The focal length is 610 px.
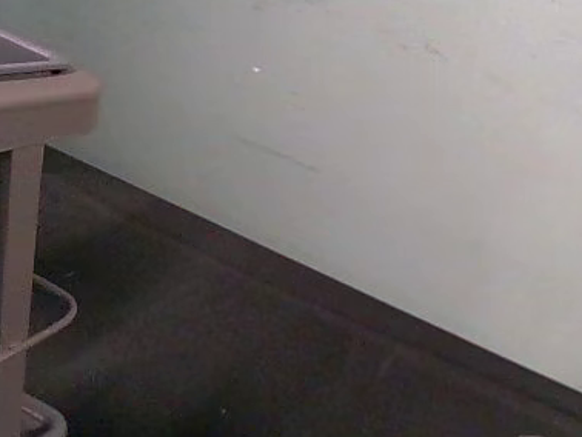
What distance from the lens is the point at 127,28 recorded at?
78.6 centimetres

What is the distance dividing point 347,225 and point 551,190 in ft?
0.809

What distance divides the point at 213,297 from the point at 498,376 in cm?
18.8

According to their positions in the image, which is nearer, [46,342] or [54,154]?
[46,342]

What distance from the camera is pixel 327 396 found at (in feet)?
1.076

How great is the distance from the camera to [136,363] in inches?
12.57

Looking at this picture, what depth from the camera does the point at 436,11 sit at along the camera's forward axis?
2.068 ft

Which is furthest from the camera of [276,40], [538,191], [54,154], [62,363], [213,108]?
[213,108]

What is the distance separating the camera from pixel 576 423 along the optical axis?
35.2cm

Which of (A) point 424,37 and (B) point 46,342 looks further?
(A) point 424,37

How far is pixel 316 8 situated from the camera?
0.681 metres

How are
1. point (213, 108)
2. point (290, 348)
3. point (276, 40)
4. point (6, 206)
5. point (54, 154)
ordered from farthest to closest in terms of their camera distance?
point (213, 108), point (276, 40), point (54, 154), point (290, 348), point (6, 206)

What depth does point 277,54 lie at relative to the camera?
71.7 cm

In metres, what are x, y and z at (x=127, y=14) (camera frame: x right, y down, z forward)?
(-0.201, -0.253, 0.780)

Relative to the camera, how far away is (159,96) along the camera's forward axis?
2.623 ft

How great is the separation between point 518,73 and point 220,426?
48.8cm

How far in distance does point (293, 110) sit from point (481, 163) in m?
0.230

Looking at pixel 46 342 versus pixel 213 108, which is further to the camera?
pixel 213 108

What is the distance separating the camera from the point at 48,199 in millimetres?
428

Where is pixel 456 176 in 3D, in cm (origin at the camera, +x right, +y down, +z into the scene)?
(18.8, -4.8, 67.5)

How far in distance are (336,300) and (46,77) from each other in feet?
0.894

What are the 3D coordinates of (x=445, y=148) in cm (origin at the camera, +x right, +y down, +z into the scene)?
(17.5, -7.9, 67.1)

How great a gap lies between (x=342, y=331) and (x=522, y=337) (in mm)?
412
